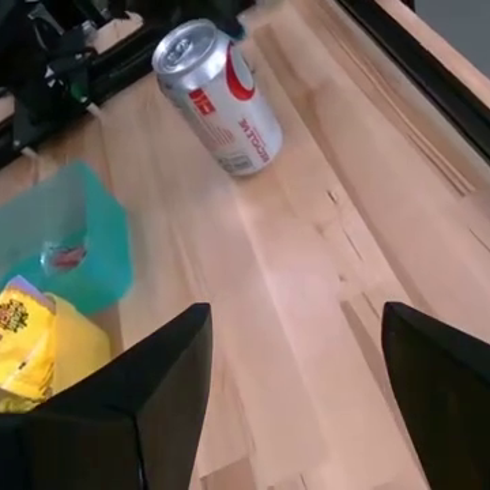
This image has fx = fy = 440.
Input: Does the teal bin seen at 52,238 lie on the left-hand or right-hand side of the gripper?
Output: left
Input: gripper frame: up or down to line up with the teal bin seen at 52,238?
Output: down
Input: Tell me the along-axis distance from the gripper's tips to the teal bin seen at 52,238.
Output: 34.7 cm
